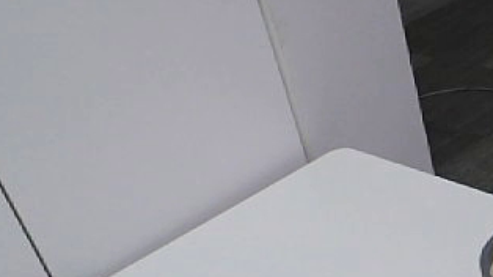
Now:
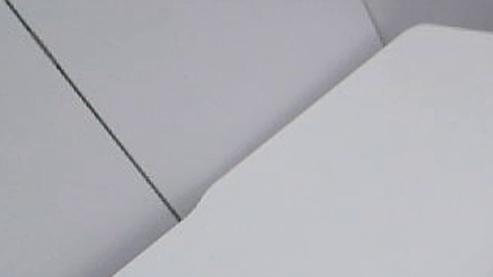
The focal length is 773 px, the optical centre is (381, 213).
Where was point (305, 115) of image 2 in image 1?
[218, 219]
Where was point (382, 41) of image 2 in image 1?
[306, 157]
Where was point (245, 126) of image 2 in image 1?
[155, 222]
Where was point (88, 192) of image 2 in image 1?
out of view
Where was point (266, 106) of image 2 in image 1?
[180, 204]
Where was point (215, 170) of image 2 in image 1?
[116, 262]
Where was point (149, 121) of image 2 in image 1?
[56, 204]
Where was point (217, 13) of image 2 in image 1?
[146, 108]
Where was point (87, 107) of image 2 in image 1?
out of view
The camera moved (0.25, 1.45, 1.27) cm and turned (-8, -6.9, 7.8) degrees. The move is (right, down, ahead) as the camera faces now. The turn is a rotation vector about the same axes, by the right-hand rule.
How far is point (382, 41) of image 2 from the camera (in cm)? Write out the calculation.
Match in image 1: (306, 157)
Lens distortion: small
Corrected for the turn = (306, 157) rotated by (8, 6.9, -7.8) degrees = (384, 52)
Shift in y = 52 − 41 = 11 px
Pixels from centre = 52 − 213 = -161 px
Depth = (focal length × move down − pixels from centre × move ahead) / shift = (773 × 1.45 − (-161) × 1.27) / 11 = (1120.85 − (-204.47)) / 11 = 1325.32 / 11 = 120.5 cm
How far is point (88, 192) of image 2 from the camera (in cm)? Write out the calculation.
Match in image 1: out of view, so can't triangulate
Depth by eye ≈ 97.5 cm
